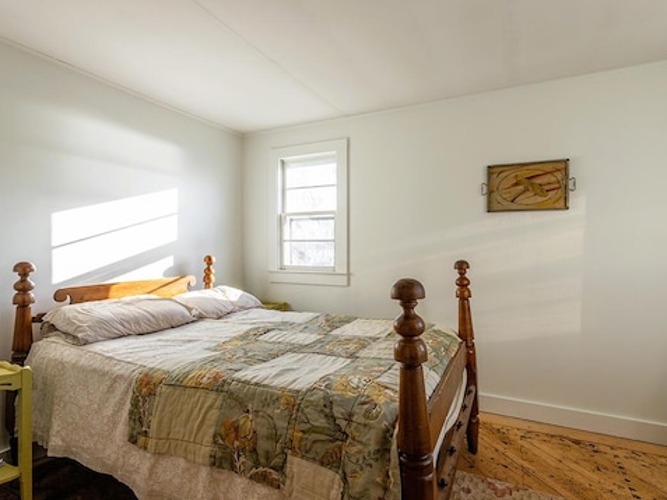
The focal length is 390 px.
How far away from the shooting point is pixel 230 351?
202cm

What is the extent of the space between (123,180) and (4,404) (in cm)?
159

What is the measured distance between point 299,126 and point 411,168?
122cm

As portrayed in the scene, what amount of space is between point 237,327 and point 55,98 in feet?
6.14

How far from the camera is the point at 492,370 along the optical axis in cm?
311

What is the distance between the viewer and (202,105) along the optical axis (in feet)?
10.9

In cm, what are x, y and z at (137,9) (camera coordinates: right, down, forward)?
(-99, -122, 197)

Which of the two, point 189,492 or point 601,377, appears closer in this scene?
point 189,492

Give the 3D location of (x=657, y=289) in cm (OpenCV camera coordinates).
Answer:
(214, 26, 263)

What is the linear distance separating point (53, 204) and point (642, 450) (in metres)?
4.06

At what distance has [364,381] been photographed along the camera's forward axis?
147cm

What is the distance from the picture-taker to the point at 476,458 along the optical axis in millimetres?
2417

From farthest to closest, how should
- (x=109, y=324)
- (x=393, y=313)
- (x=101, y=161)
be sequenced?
(x=393, y=313) > (x=101, y=161) > (x=109, y=324)

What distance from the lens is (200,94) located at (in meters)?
3.08

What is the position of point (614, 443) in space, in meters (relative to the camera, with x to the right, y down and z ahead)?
(1.85, 1.27, 2.63)

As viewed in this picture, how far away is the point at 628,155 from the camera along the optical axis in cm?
269

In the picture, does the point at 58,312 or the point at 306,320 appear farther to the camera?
the point at 306,320

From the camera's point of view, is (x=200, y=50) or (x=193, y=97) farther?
(x=193, y=97)

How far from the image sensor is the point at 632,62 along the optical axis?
2.60 meters

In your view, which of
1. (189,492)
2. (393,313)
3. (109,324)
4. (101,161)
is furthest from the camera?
(393,313)

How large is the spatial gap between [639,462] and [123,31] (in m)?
3.90

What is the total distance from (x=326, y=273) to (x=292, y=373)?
2136 mm

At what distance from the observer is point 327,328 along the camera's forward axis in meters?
2.56
